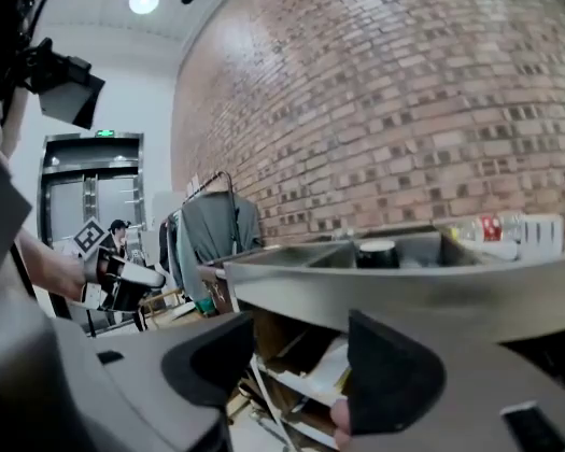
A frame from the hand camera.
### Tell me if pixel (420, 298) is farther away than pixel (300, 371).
No.

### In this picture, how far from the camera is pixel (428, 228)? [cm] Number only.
35.9

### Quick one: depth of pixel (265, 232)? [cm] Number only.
104.0

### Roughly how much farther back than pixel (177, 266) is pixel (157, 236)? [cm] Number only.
75.3

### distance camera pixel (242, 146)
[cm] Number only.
111.0

